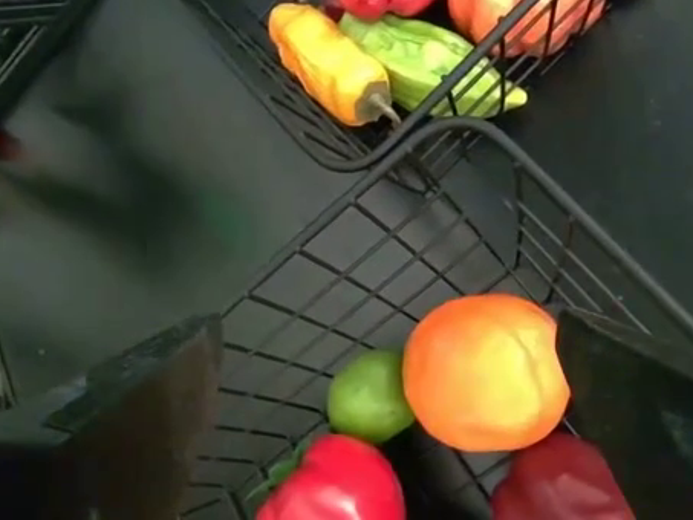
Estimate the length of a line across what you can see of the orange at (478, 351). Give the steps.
Physical size ≈ 6.6 cm
Opposite edges: (467, 298), (499, 450)
Size in the image = sqrt((499 - 467)^2 + (450 - 298)^2) = 155 px
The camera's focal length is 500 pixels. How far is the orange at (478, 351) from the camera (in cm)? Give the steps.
Distance = focal length * physical size / size in the image = 500 * 6.6 / 155 = 21.3 cm
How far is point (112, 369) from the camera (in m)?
0.077
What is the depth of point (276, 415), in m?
0.324
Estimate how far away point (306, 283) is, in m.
0.335
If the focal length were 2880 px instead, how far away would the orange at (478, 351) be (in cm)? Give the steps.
Distance = focal length * physical size / size in the image = 2880 * 6.6 / 155 = 122.6 cm
